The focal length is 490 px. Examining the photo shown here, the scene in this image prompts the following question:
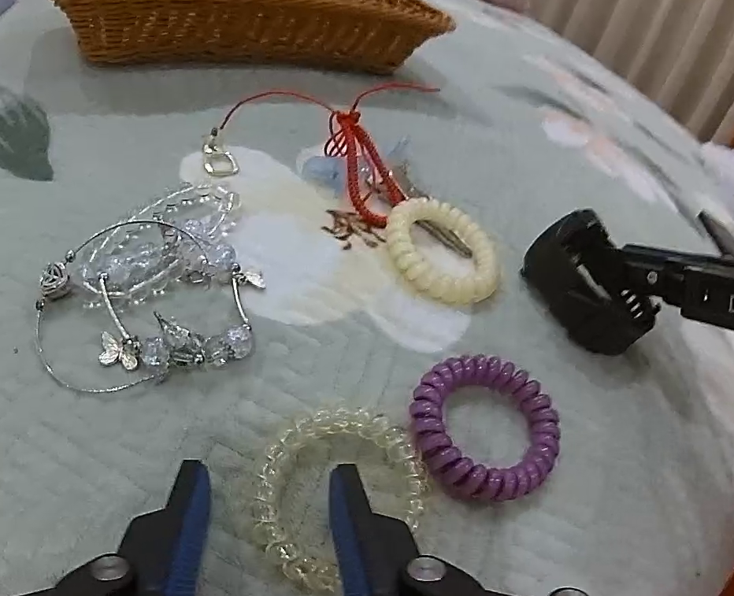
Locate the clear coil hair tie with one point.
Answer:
[283,520]

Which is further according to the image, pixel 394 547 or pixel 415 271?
pixel 415 271

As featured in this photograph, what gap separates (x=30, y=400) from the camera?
109mm

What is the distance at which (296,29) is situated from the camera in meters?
0.29

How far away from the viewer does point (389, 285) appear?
18.7 cm

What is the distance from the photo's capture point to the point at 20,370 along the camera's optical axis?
0.371ft

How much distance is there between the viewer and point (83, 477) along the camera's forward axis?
101 millimetres

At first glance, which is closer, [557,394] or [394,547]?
[394,547]

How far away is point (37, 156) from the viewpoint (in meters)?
0.18

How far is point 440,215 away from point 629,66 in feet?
6.73

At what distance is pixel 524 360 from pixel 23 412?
17.5 cm

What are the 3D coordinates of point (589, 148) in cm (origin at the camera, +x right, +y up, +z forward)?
(22.5, 15.0, 43.3)

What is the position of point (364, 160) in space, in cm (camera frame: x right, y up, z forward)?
(0.0, 6.6, 22.7)

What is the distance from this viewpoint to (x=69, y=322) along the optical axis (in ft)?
0.43

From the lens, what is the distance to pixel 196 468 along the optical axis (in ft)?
0.33

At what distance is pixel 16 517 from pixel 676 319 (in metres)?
0.34

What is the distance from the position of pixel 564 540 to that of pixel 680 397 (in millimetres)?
129

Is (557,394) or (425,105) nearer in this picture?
(557,394)
